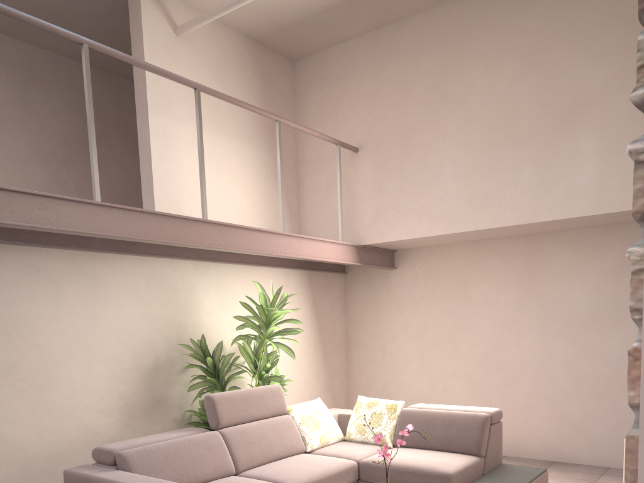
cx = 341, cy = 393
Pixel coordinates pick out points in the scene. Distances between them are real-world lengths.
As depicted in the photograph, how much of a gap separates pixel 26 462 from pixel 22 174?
323cm

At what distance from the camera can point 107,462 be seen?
3.57 metres

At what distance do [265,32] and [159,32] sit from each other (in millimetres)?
1170

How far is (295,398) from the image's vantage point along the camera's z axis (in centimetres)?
628

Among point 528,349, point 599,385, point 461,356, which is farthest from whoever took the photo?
point 461,356

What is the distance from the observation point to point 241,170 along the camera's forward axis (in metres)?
5.62

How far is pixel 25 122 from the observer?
560 centimetres

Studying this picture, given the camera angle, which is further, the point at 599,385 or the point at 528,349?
the point at 528,349

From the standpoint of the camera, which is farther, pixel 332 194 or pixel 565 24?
pixel 332 194

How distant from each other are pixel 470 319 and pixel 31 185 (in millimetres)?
4643

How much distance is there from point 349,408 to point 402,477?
298 cm

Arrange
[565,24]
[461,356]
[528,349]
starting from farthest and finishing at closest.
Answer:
[461,356] > [528,349] > [565,24]

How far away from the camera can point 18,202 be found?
320 centimetres

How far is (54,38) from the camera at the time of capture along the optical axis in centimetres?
552

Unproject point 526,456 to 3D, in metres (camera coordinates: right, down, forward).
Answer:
(1.90, 0.64, 5.85)

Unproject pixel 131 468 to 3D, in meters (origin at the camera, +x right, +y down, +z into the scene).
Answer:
(-1.28, 0.45, 3.47)

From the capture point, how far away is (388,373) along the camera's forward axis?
6711 millimetres

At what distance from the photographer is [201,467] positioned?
384 centimetres

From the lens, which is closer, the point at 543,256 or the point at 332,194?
the point at 543,256

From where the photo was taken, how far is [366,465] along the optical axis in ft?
14.3

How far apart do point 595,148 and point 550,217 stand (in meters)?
0.60

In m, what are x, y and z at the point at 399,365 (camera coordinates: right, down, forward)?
(0.67, -0.33, 6.61)

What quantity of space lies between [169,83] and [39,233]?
1.91 meters
